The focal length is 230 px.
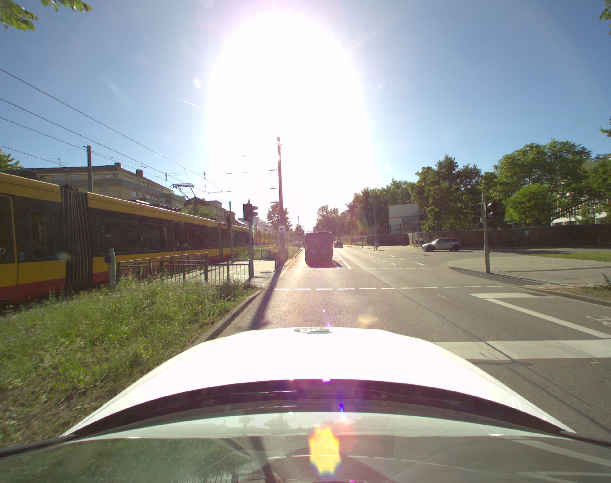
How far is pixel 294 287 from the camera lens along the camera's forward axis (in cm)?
762

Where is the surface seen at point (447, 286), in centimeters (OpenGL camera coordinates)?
(452, -150, -751)

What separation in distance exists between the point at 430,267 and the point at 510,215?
2766 centimetres

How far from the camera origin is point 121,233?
8.62 meters

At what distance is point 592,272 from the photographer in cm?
881

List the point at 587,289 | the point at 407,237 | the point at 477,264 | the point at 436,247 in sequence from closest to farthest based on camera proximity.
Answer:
the point at 587,289, the point at 477,264, the point at 436,247, the point at 407,237

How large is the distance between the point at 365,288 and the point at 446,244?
21834mm

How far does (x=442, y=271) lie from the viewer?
36.4 feet

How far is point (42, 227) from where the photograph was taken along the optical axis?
6.05m

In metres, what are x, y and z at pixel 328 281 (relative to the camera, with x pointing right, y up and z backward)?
(0.71, -1.54, -8.62)

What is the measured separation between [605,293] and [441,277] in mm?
4059

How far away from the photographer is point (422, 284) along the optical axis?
26.0ft

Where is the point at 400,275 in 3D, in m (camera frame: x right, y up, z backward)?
(3.96, -1.50, -9.97)

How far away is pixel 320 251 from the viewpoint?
628 inches

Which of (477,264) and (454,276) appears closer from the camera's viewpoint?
(454,276)

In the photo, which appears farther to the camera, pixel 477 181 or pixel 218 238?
pixel 477 181

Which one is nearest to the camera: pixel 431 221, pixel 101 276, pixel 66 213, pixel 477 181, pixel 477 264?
pixel 66 213

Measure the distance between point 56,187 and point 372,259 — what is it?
53.9ft

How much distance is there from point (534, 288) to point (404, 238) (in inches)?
1524

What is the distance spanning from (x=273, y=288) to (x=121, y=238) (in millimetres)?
6307

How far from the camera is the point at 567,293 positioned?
5.86 meters

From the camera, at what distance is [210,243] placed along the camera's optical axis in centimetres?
1671
